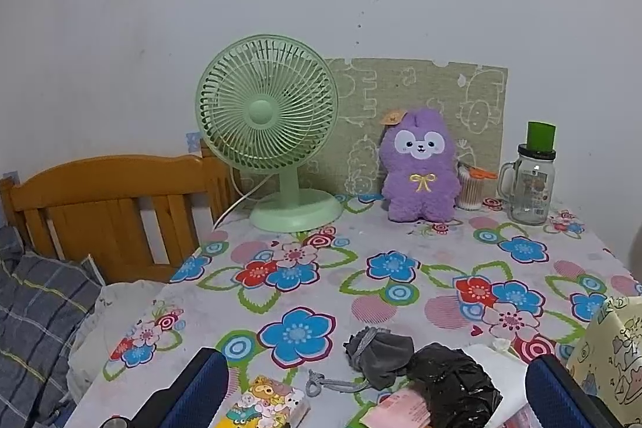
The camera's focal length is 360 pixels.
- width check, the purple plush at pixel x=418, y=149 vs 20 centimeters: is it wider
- no
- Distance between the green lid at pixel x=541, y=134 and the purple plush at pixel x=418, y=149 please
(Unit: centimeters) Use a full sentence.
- In the real scene, the green lid at pixel x=541, y=134 and the purple plush at pixel x=418, y=149 are separated by 22.4 centimeters, point to point.
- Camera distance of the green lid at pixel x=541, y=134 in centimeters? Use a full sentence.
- In this image, the depth of the green lid at pixel x=541, y=134 is roughly 56.0 centimeters.
